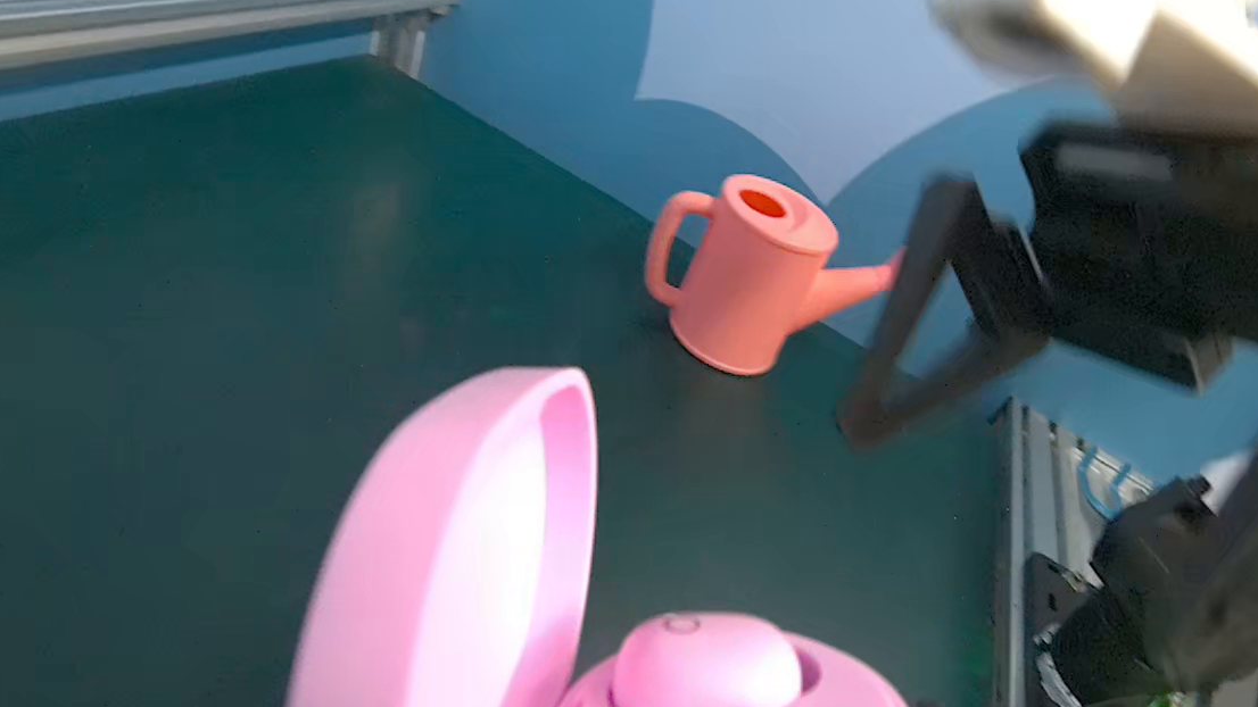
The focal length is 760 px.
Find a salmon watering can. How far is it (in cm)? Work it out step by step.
Location: (761, 285)
Edge pixels: (671, 316), (824, 214)
Size in pixels = √((824 - 671)² + (316 - 214)²) = 184 px
Physical size ≈ 13.3 cm
Distance from the camera = focal length · physical size / size in pixels = 760 · 13.3 / 184 = 54.9 cm
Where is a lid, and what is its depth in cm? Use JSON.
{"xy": [412, 583], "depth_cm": 7.1}
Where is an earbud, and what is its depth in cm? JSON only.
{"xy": [693, 655], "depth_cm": 8.2}
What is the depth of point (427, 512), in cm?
7.5
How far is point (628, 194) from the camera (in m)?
0.739
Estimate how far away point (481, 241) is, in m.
0.581
